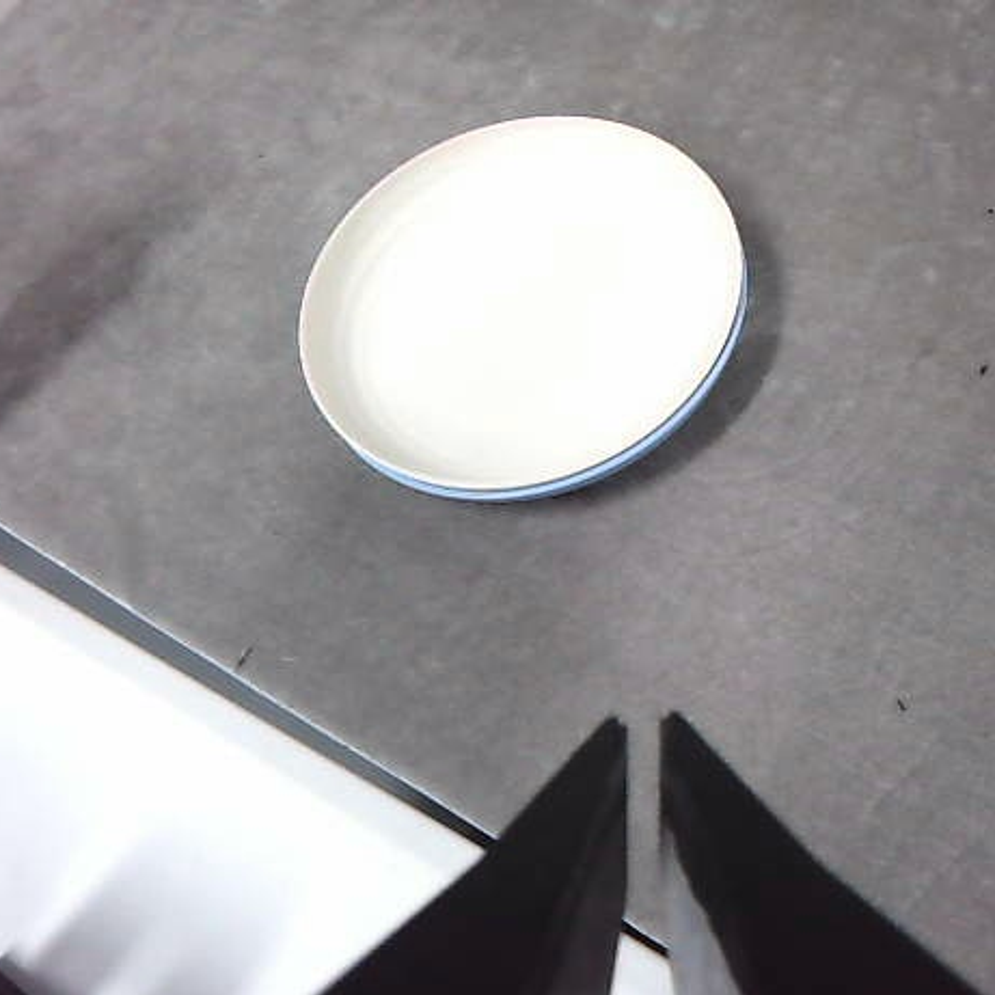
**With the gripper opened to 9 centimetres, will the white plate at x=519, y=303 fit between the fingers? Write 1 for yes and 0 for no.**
0

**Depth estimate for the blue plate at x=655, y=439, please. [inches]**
15.6 inches from the camera.

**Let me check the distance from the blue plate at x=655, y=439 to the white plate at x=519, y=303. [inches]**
That's roughly 4.5 inches.

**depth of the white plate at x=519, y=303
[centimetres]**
That's 46.1 centimetres.

